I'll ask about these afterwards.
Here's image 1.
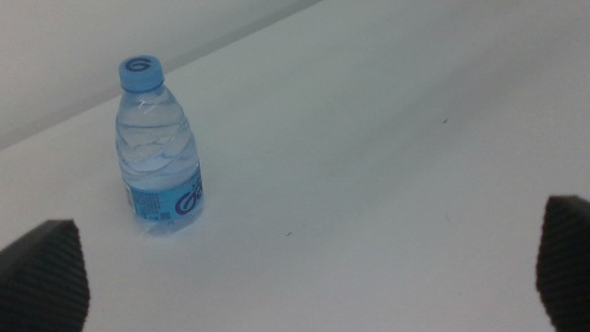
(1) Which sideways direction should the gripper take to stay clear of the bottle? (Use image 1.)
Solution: right
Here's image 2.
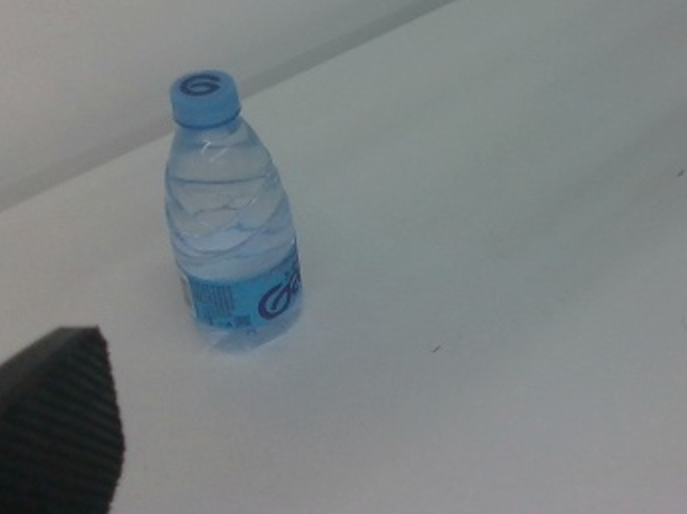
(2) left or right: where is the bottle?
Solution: left
